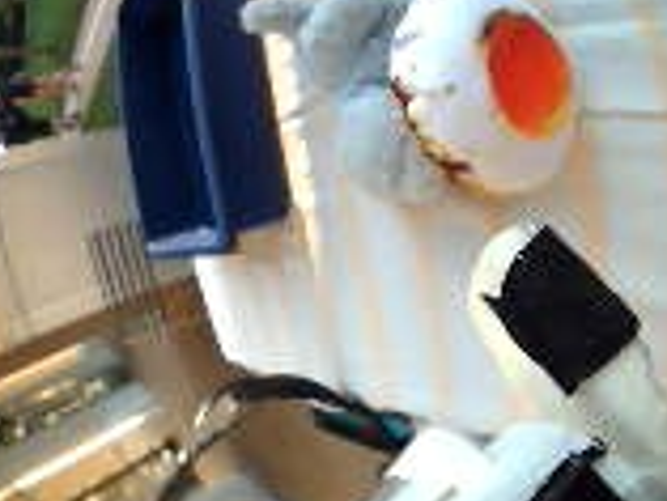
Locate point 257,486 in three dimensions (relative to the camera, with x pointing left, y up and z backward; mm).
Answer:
(952, -2826, -3251)

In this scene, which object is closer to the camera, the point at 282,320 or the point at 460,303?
the point at 460,303

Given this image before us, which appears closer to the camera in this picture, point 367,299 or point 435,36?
point 435,36

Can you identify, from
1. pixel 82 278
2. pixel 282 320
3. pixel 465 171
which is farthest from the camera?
pixel 82 278

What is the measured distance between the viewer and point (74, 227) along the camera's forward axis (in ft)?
3.876

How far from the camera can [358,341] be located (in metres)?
0.331

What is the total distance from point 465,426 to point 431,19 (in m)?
0.322

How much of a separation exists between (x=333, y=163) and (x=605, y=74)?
225 mm

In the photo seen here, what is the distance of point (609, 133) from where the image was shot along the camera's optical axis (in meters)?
0.148

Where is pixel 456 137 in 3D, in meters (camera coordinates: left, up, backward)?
(-0.054, 0.051, -0.134)

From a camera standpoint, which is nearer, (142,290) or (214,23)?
(214,23)

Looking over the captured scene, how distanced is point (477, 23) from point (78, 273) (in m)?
1.585

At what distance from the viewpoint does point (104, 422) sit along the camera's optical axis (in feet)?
14.194

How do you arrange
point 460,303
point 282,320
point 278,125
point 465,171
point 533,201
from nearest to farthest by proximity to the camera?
point 465,171
point 533,201
point 460,303
point 278,125
point 282,320

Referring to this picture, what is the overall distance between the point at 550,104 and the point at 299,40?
0.514 feet

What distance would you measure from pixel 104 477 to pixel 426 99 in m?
6.828

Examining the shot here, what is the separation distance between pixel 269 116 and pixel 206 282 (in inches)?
12.95

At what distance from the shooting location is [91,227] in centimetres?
123.5

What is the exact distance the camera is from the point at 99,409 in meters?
4.334

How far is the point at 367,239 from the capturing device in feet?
0.950

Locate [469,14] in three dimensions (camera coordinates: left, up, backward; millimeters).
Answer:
(-60, 108, -119)

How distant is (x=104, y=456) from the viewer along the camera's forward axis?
413.7 centimetres

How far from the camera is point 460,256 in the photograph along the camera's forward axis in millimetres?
235
